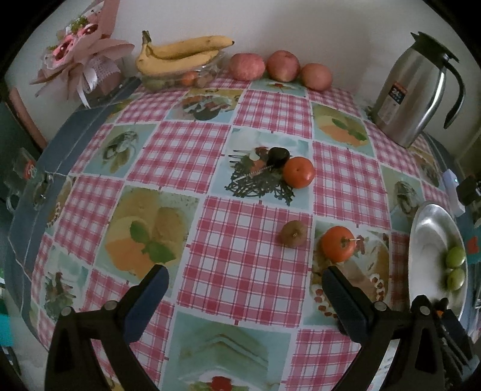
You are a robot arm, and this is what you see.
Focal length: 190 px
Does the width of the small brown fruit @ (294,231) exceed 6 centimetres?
no
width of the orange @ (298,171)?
3.5 centimetres
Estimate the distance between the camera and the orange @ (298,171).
19.2 centimetres
